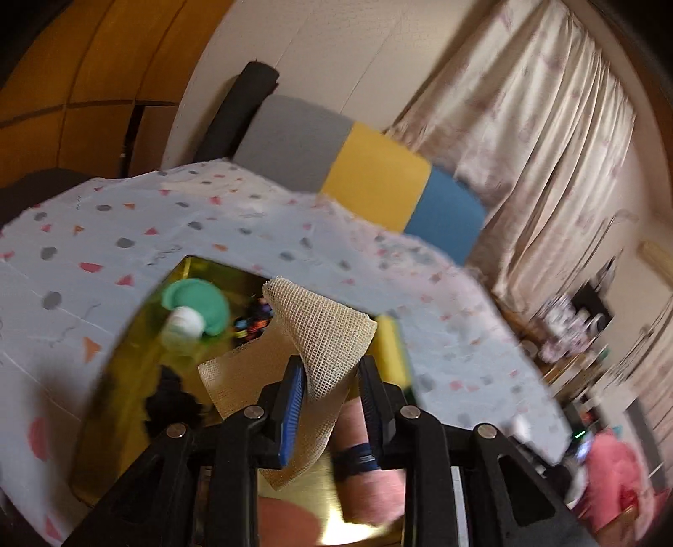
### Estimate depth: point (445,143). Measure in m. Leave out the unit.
0.974

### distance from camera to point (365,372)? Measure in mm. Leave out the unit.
106

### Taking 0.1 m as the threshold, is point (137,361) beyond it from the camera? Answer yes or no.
yes

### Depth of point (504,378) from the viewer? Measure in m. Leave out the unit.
0.513

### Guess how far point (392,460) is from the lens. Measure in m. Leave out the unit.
0.064

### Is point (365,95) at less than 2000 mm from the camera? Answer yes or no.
yes

